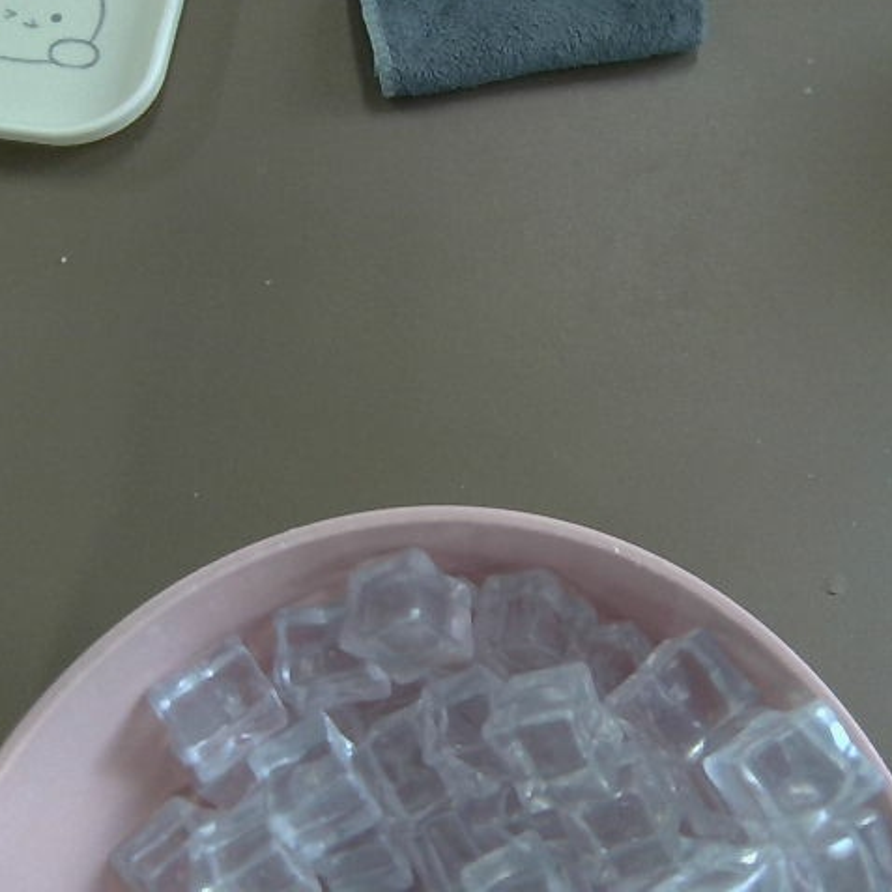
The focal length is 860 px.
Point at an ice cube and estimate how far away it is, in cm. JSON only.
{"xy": [406, 610], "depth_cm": 19.7}
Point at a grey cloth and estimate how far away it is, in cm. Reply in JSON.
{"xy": [438, 42], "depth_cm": 31.3}
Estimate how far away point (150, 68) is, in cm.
30.9
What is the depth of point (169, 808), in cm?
21.8
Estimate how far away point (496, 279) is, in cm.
30.2
